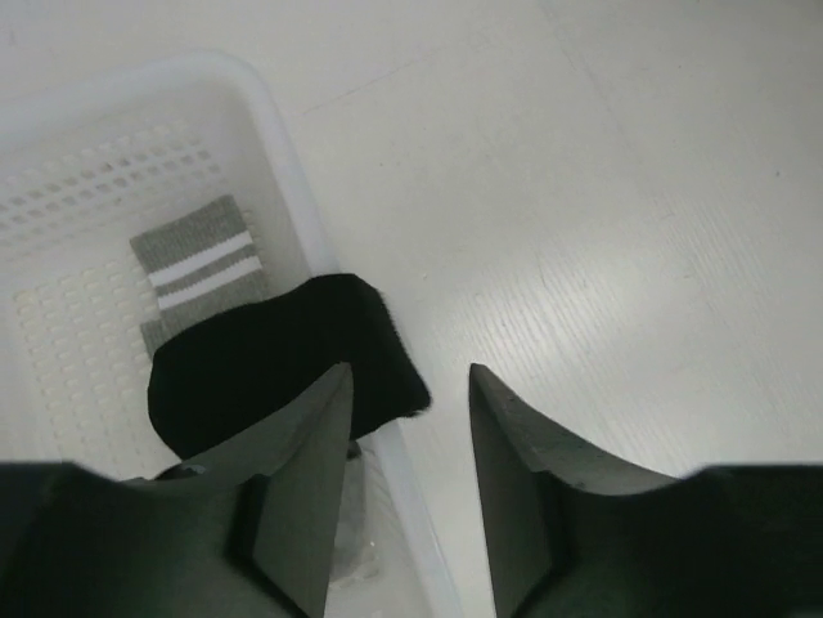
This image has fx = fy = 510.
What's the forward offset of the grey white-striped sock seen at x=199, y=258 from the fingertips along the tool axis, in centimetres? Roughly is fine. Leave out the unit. 16
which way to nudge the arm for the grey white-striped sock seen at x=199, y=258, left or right left
